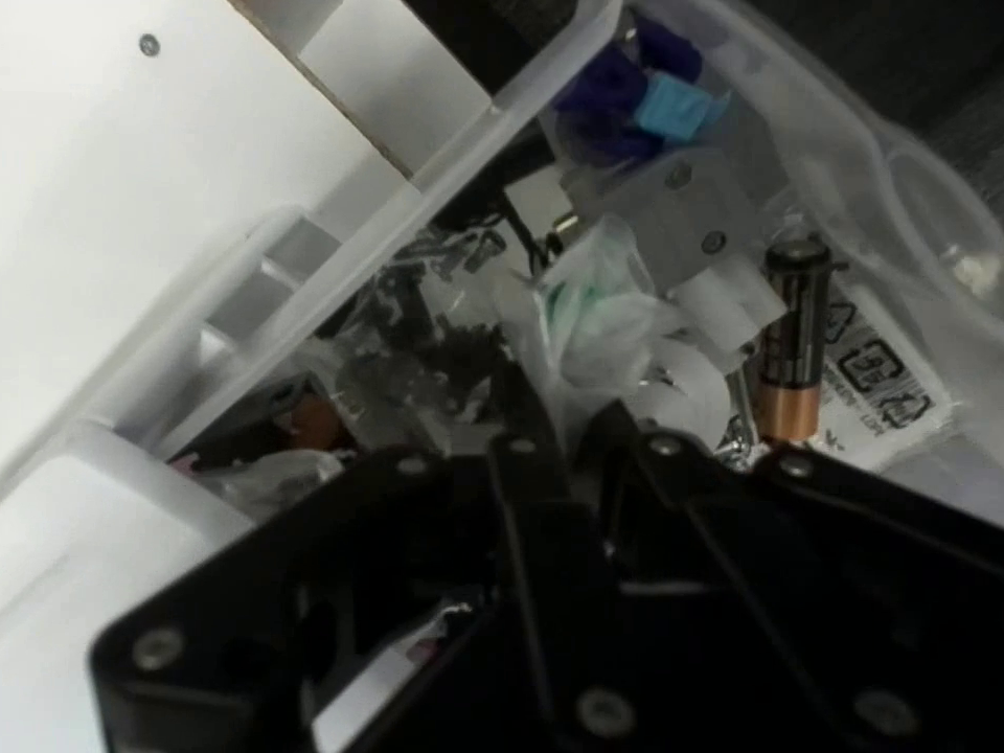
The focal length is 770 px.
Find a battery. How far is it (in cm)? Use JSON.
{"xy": [792, 340], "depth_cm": 17.5}
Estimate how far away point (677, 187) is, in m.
0.170
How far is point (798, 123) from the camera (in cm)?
15.9
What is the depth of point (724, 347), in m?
0.172
